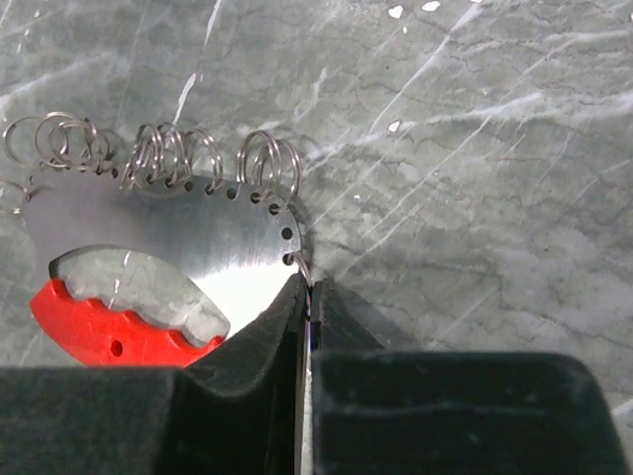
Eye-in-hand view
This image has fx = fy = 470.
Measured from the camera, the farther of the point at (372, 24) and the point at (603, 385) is the point at (372, 24).
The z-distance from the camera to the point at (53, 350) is 8.7 in.
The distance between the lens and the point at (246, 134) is 6.7 in.
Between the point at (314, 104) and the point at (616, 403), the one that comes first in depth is the point at (616, 403).
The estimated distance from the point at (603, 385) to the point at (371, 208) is 3.1 in.
